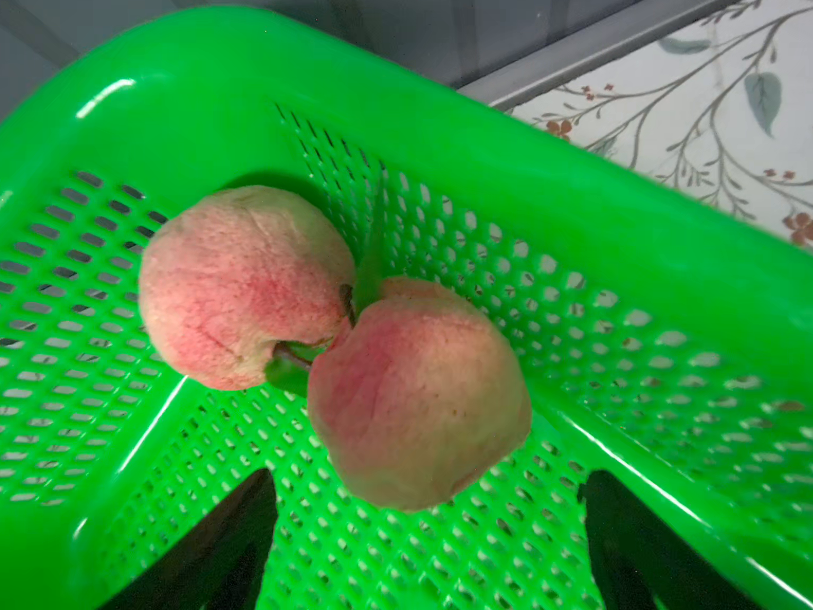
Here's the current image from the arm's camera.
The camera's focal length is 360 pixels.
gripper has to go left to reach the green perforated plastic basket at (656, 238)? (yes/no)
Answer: no
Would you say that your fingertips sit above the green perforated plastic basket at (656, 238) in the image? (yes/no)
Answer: no
